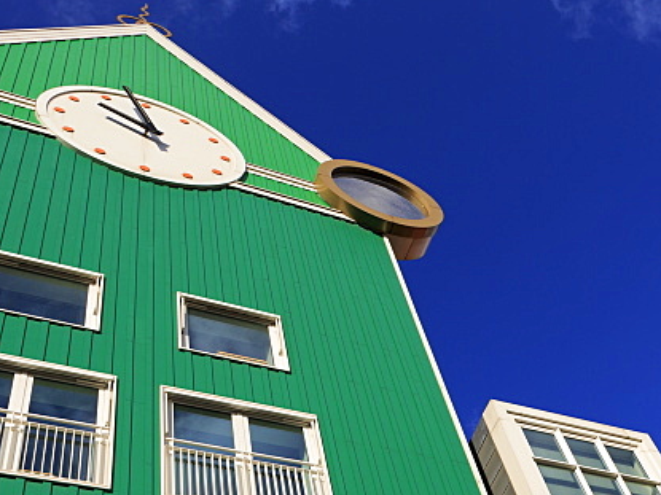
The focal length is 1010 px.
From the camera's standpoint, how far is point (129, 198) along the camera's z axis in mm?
18903

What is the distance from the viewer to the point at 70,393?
46.9 feet

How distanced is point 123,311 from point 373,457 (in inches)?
174

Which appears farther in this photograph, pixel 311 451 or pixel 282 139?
pixel 282 139

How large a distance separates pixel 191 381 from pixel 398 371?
391 centimetres

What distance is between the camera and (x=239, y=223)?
19.7 metres

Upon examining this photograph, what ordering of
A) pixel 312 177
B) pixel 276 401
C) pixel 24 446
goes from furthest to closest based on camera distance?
pixel 312 177 → pixel 276 401 → pixel 24 446

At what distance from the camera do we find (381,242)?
21.5 meters

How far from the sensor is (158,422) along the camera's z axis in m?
14.0

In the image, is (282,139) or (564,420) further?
(282,139)

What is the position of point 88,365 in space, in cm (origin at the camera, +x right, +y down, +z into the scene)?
(-332, 167, 1462)

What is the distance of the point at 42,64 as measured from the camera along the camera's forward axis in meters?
22.8

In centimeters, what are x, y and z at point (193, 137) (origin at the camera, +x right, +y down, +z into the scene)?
(-279, -225, 2200)

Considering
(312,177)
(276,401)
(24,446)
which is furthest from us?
(312,177)

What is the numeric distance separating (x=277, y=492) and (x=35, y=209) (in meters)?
6.82

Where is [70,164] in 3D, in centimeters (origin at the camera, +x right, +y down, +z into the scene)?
(-458, -144, 1920)

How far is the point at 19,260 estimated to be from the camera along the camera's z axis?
16.2 metres

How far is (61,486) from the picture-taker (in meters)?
12.4

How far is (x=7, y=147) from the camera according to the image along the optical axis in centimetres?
1892

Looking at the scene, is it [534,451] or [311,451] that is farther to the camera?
[534,451]

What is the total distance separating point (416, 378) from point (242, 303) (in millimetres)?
3199

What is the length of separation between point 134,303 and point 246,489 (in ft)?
13.3

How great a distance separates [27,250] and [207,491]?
534 centimetres
